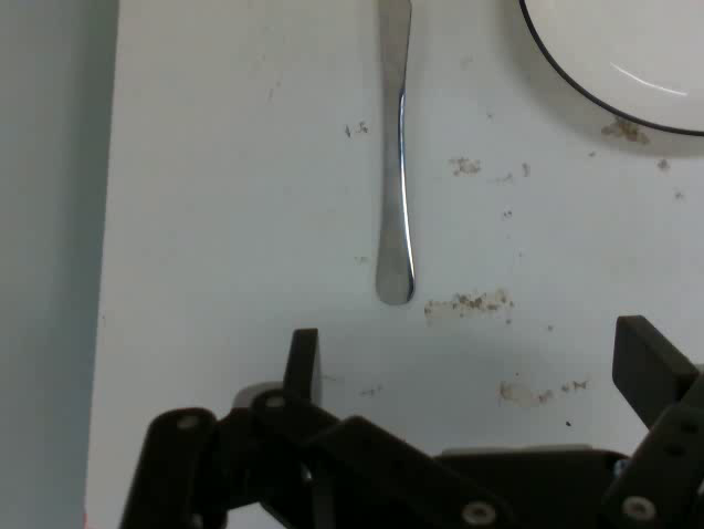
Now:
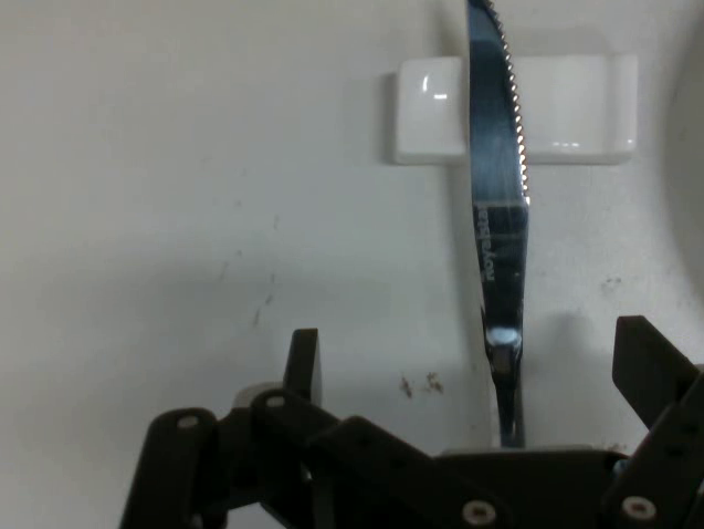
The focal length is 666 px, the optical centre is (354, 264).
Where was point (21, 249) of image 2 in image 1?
[149, 69]
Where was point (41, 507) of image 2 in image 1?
[148, 214]
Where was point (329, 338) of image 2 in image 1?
[304, 109]
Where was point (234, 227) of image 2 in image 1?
[258, 48]
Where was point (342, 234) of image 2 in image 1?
[315, 47]
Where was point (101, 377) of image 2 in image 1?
[184, 139]
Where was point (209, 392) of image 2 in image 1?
[238, 144]
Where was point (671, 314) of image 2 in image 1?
[496, 81]
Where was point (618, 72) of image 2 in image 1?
out of view
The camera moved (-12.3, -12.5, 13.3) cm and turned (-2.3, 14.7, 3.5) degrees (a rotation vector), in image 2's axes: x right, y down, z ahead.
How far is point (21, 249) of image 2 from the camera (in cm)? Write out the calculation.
Match in image 1: (149, 69)
Lens distortion: small
Corrected for the turn = (149, 69) rotated by (2.3, -14.7, -3.5) degrees = (-78, 33)
Parallax in y = 33 − 249 = -216 px
Pixels from centre = 33 − 264 = -231 px
Depth = (focal length × move down − pixels from centre × move ahead) / parallax = (666 × (-12.5) − (-231) × 13.3) / (-216) = (-8325 − (-3072.3)) / (-216) = -5252.7 / (-216) = 24.3 cm
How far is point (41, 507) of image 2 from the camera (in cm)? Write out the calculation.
Match in image 1: (148, 214)
Lens distortion: small
Corrected for the turn = (148, 214) rotated by (2.3, -14.7, -3.5) degrees = (-66, 199)
Parallax in y = 199 − 507 = -308 px
Pixels from centre = 199 − 264 = -65 px
Depth = (focal length × move down − pixels from centre × move ahead) / parallax = (666 × (-12.5) − (-65) × 13.3) / (-308) = (-8325 − (-864.5)) / (-308) = -7460.5 / (-308) = 24.2 cm
